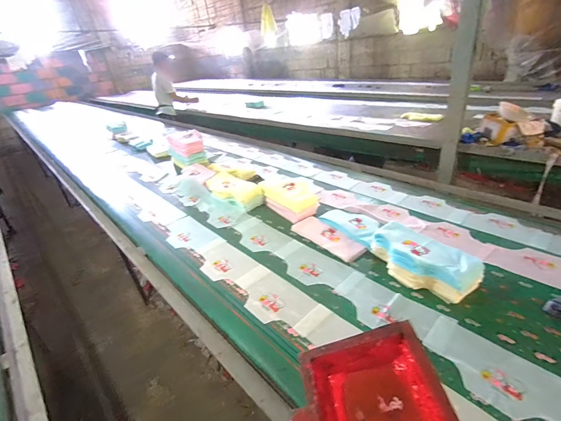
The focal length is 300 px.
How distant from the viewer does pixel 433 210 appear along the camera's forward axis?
1.360m

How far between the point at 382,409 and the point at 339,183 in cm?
131.7

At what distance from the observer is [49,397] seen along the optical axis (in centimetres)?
170.1

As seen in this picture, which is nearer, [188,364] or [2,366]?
[2,366]

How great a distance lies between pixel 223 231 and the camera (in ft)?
4.431

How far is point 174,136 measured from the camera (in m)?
2.219

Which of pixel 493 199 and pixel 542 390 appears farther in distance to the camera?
pixel 493 199

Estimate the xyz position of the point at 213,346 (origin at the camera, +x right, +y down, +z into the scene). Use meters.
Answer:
(-0.188, 0.380, 0.833)

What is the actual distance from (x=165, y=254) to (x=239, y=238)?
308 mm

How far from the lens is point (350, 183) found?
66.01 inches

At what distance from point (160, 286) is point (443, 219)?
1.181m

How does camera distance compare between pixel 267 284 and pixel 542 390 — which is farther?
pixel 267 284

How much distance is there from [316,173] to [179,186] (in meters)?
0.826

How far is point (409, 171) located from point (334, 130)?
2.553 feet

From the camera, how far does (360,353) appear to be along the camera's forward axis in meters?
0.542

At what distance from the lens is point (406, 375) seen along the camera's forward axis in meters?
0.498

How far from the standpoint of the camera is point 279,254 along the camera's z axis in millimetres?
1157

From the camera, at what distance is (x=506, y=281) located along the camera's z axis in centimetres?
94.8

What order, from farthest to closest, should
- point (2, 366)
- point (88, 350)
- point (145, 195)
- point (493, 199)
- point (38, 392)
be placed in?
point (88, 350) → point (145, 195) → point (493, 199) → point (2, 366) → point (38, 392)

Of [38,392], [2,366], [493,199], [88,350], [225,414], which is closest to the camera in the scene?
[38,392]

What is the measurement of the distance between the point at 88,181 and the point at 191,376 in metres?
1.643

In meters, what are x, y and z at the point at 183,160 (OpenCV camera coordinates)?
(-0.686, -0.351, 2.104)

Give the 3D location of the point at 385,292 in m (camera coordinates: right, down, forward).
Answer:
(0.328, 0.255, 0.930)
